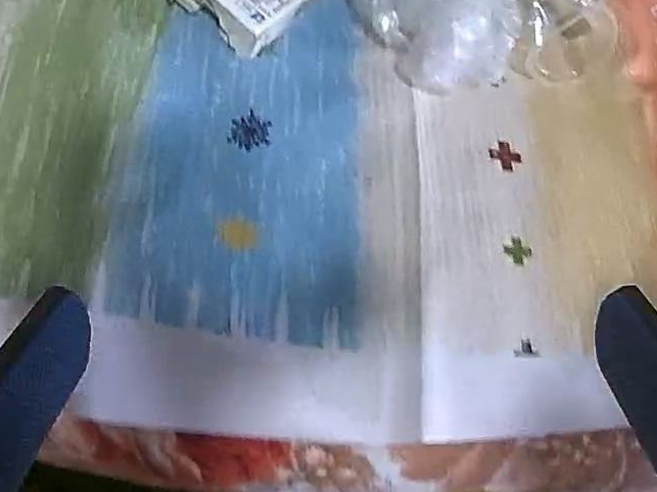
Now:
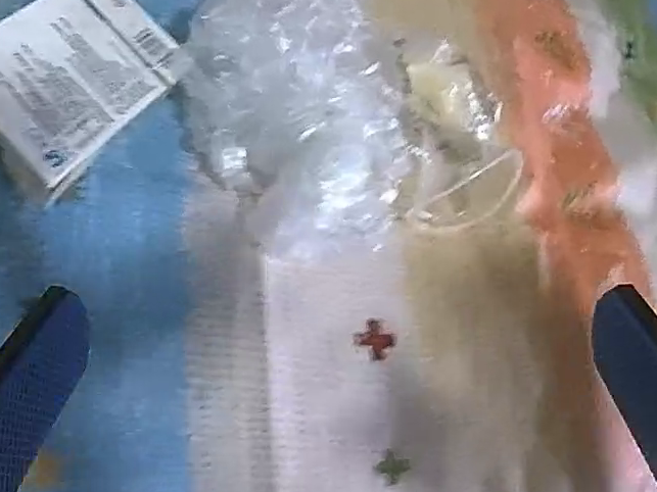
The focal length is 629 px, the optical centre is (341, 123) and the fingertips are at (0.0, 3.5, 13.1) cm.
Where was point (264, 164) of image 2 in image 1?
[411, 24]
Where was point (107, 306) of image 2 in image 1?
[297, 125]
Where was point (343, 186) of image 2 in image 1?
[470, 32]
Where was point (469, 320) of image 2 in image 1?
[584, 151]
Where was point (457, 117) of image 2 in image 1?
out of view
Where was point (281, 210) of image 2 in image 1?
[425, 52]
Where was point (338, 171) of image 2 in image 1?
[466, 20]
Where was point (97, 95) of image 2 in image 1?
out of view
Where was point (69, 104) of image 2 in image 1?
out of view
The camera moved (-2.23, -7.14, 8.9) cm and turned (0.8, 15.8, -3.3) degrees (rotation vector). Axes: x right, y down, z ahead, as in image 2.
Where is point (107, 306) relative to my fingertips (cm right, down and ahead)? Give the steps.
Match in image 1: (297, 125)
Lens distortion: too large to triangulate
Depth ≈ 22.5 cm
Right of the camera ≈ -9.1 cm
Down from the camera ≈ 7.1 cm
From the fingertips = (right, down, depth) − fingertips = (-9.1, 7.1, 22.5) − (0.0, 3.5, 13.1) = (-9.1, 3.6, 9.4) cm
If I closed now, would that point be between the fingertips? no
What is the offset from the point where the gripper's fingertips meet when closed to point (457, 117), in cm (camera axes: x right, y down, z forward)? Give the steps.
Match in image 1: out of view, so can't triangulate
Depth ≈ 34.1 cm
Right of the camera = (x − centre x) × depth ÷ focal length = (457 − 341) × 34.1 ÷ 629 = 6.3 cm
Down from the camera = (y − centre y) × depth ÷ focal length = (117 − 123) × 34.1 ÷ 629 = -0.3 cm
From the fingertips = (right, down, depth) − fingertips = (6.3, -0.3, 34.1) − (0.0, 3.5, 13.1) = (6.3, -3.8, 21.0) cm
If I closed now, would that point be between the fingertips? no
